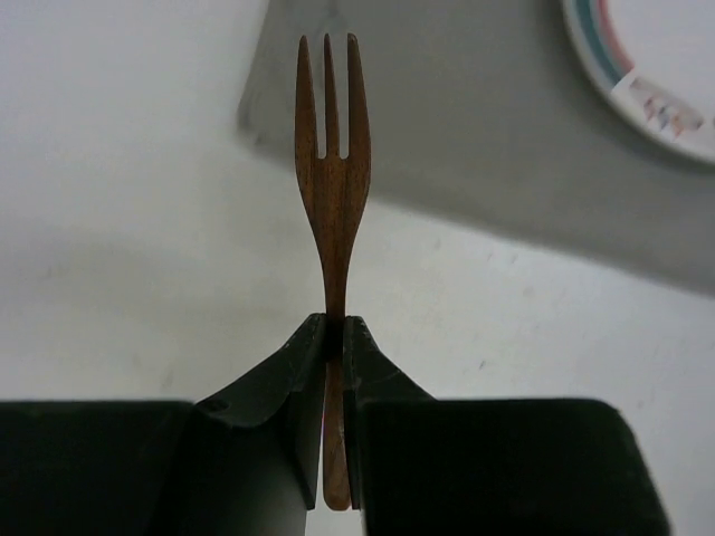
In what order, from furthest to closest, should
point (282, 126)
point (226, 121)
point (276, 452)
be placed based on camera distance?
point (226, 121)
point (282, 126)
point (276, 452)

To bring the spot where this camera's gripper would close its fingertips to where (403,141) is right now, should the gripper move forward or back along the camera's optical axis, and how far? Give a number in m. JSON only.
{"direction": "forward", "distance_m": 0.076}

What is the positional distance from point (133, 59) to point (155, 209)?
3.37 inches

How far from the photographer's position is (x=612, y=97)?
0.689ft

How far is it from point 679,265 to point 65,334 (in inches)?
13.91

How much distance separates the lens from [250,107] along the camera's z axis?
22.0 cm

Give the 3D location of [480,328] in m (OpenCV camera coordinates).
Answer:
(0.069, 0.031, 0.250)

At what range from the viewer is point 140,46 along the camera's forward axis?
246 millimetres

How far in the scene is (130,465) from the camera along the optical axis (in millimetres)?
31

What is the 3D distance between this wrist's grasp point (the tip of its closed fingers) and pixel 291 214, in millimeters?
117

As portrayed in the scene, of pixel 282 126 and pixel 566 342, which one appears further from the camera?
pixel 566 342

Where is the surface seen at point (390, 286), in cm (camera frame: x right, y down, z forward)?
(1.7, 0.7, 25.0)

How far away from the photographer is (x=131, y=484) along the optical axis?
3.0cm

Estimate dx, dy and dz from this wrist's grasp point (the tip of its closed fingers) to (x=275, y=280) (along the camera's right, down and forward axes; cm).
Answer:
(-4.3, -1.2, 10.3)

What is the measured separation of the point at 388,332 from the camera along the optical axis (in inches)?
9.91

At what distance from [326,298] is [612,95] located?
0.176 m

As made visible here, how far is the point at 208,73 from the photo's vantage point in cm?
24.5

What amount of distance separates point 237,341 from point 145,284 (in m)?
0.064

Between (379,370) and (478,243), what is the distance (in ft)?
0.556

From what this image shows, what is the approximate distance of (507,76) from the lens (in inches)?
8.95

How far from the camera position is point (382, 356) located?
0.335ft

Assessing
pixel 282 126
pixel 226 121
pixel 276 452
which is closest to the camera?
pixel 276 452

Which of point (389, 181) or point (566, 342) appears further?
point (566, 342)

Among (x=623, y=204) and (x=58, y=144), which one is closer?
(x=623, y=204)

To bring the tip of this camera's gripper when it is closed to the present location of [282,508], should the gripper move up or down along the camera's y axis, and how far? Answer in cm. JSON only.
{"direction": "down", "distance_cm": 2.1}

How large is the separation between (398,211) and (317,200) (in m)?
0.116

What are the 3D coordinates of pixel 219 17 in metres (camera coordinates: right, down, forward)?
(-0.079, -0.144, 0.242)
